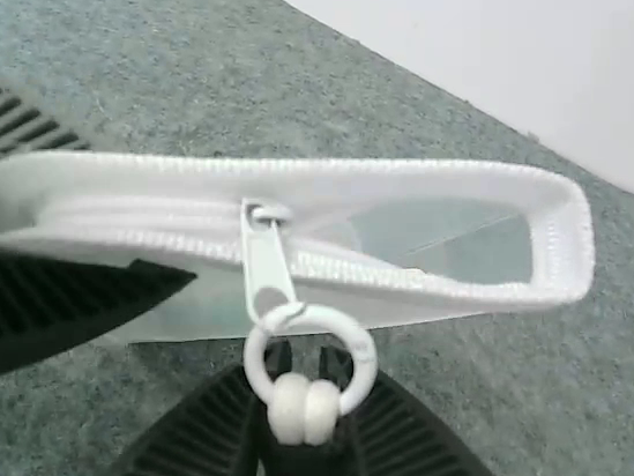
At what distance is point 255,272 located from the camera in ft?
0.320

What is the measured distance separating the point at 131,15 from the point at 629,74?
0.460m

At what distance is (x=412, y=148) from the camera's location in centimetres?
47.1

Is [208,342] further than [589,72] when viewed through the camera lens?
No

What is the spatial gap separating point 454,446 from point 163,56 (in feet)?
1.505

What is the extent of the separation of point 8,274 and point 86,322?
18 mm

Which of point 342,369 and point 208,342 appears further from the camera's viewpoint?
point 208,342

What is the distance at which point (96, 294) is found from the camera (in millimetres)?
118

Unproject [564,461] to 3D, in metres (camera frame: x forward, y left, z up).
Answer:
(0.311, -0.152, -0.138)

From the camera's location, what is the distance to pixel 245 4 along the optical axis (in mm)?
564

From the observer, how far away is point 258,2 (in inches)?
22.45

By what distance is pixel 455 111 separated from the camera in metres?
0.529

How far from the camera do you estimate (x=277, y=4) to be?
0.580 metres

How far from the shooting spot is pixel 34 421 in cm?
25.7

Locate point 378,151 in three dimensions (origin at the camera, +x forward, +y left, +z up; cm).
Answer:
(45.7, -5.4, 7.6)

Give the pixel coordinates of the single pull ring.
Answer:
[308, 361]

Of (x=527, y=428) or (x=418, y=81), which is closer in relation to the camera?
(x=527, y=428)

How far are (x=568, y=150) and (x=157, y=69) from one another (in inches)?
15.97
